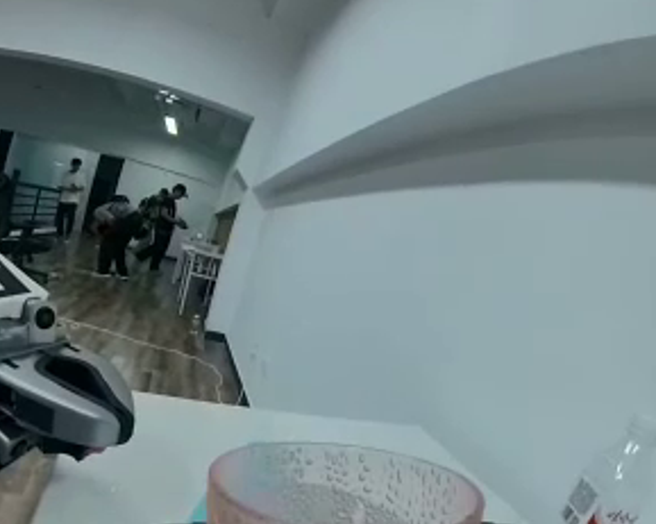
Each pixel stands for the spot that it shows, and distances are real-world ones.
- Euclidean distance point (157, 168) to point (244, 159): 2.25 m
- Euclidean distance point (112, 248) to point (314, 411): 3.75 m
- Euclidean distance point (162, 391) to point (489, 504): 1.86 m
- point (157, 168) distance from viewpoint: 4.58 m
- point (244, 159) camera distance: 3.03 m
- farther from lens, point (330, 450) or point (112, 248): Point (112, 248)
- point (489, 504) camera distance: 0.39 m
